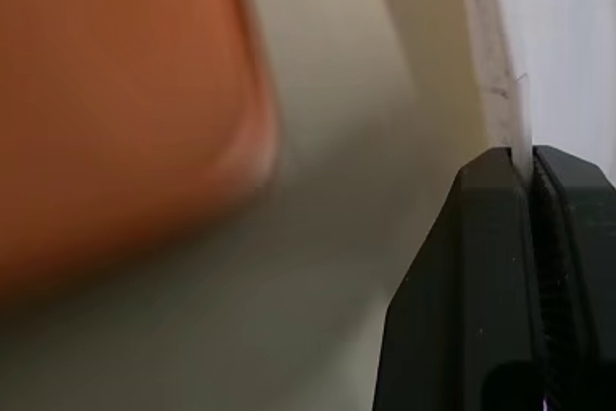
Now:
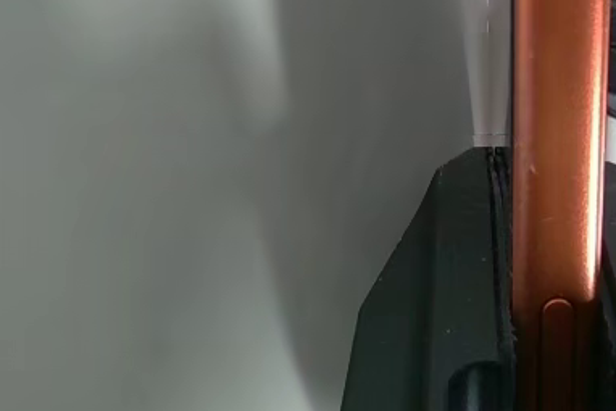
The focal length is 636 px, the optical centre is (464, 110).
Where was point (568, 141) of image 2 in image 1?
moved
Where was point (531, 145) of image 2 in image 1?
moved
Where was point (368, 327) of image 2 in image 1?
on the gripper
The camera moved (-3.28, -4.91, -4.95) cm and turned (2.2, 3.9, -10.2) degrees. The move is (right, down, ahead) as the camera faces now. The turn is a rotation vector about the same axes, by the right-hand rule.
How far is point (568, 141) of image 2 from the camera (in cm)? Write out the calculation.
Match in image 1: it moved, so can't triangulate
Depth ~ 6.2 cm
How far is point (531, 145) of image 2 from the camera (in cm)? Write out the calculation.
Match in image 1: it moved, so can't triangulate
Depth ~ 6.2 cm
